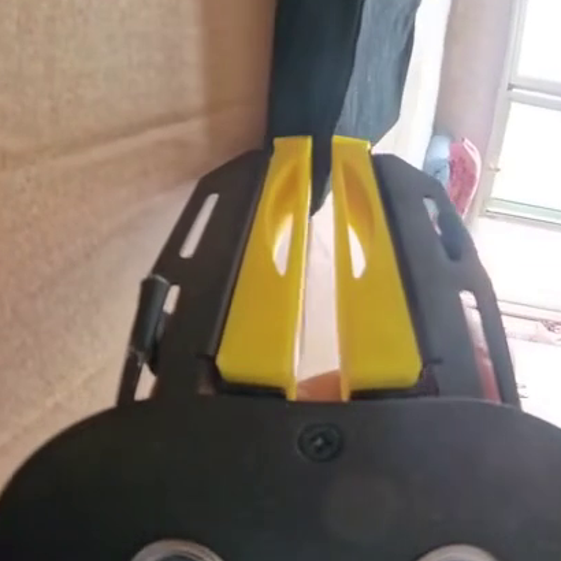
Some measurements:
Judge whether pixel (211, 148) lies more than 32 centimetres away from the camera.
No
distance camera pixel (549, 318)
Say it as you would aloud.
Three hundred forty centimetres
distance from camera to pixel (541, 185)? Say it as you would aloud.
Two hundred eighty-six centimetres
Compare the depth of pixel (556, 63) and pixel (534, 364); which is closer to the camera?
Pixel (556, 63)
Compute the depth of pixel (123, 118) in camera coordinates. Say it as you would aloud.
Fifteen centimetres
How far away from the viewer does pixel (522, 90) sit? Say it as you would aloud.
Two hundred forty-five centimetres
